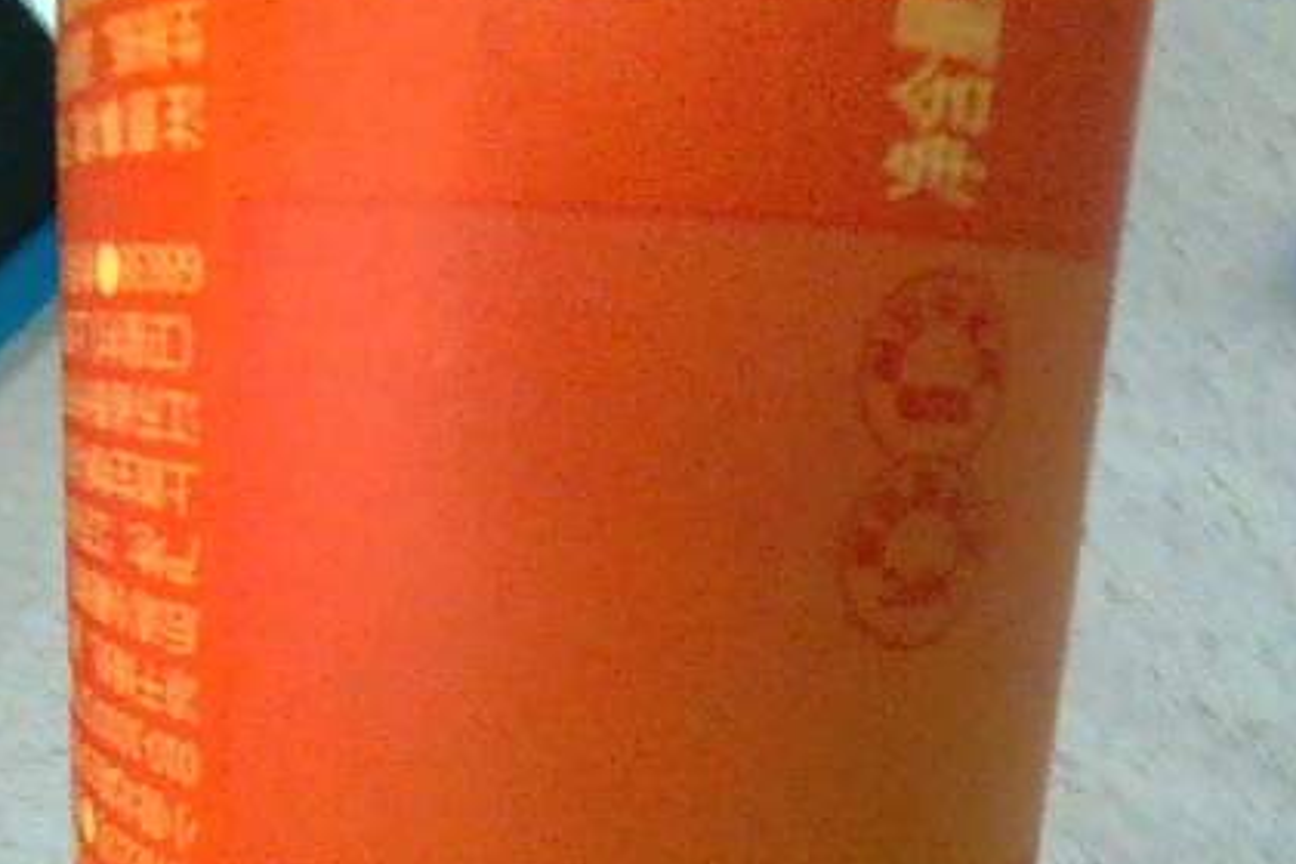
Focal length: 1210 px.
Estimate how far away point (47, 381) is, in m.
0.561
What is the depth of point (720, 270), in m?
0.046
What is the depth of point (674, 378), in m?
0.047
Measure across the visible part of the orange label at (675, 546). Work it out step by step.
Physical size ≈ 5.0 cm
Edge pixels: (69, 546), (1078, 546)
Apparent size = 1078 - 69 = 1009 px
